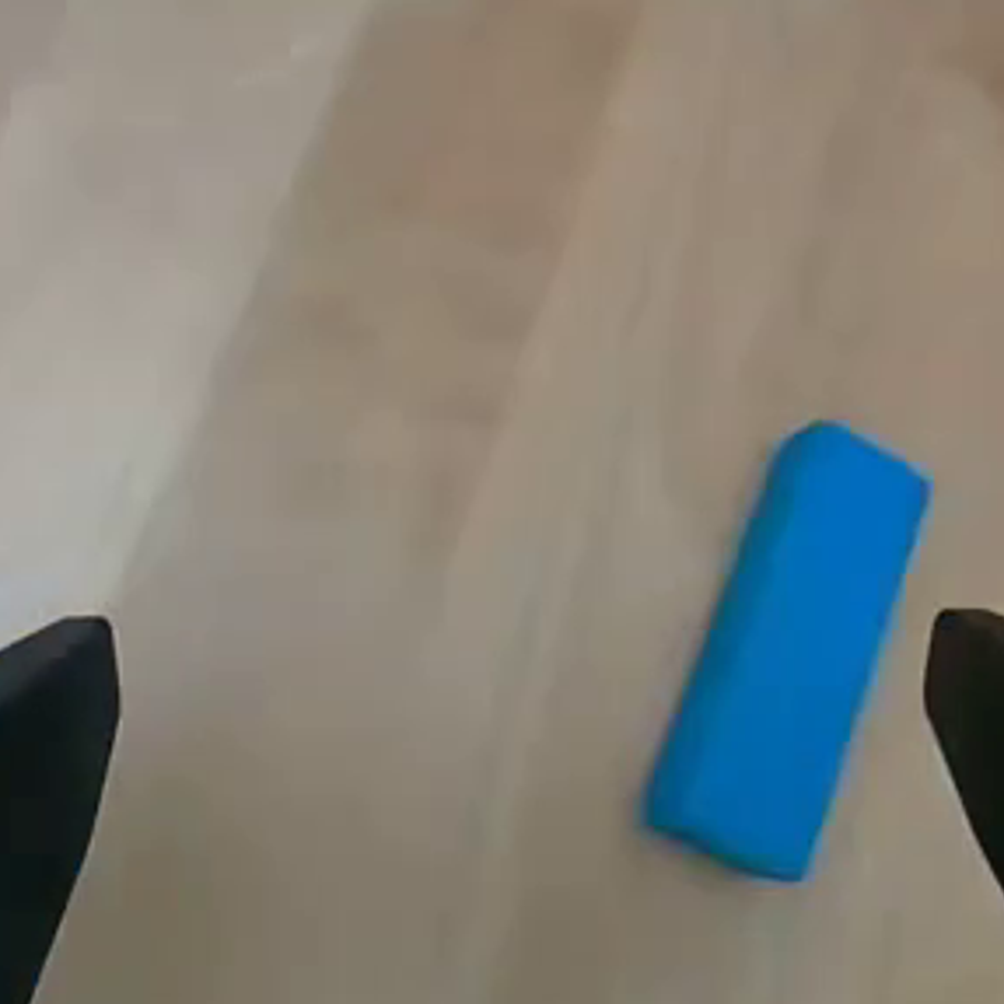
the blue block @ (795,638) major axis length - 8 centimeters
the blue block @ (795,638) distance from lens - 18 centimeters
width (the blue block @ (795,638)) - 3 centimeters
